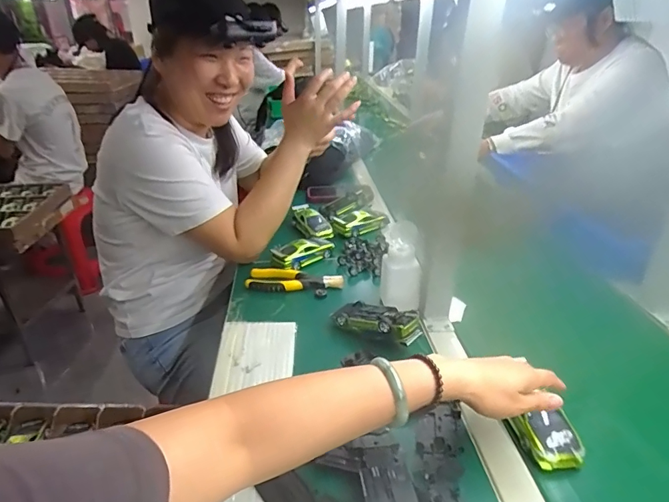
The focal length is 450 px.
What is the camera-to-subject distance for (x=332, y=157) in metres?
1.291

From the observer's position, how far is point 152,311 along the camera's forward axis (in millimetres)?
888

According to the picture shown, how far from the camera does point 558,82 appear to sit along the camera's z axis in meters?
1.539

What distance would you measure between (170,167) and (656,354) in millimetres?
810

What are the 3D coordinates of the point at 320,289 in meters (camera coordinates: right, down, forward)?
(-0.027, 0.067, 0.762)

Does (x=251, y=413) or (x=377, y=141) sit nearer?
(x=251, y=413)

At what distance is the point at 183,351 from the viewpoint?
0.878 metres

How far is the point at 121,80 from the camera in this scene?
245.4 centimetres

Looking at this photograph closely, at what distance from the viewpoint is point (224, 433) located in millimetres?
320

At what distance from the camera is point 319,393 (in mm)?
373

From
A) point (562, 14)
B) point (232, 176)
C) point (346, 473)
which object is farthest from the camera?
point (562, 14)

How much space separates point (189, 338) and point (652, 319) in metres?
0.787

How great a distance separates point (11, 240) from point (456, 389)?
1532mm

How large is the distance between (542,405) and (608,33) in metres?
1.259

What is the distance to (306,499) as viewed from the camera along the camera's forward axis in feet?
1.358

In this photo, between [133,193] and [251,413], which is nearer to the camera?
[251,413]

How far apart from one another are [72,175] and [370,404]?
2.129 meters

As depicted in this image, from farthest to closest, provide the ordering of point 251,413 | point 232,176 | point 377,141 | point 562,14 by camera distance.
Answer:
point 377,141 > point 562,14 > point 232,176 > point 251,413

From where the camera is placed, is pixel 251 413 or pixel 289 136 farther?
pixel 289 136

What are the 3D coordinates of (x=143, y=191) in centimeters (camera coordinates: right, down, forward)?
(-34.1, -10.5, 77.7)

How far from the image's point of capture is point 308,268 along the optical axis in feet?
2.785

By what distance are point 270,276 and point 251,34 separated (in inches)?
15.46

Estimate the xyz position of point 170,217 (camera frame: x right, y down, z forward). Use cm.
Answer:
(-30.0, -6.1, 79.4)
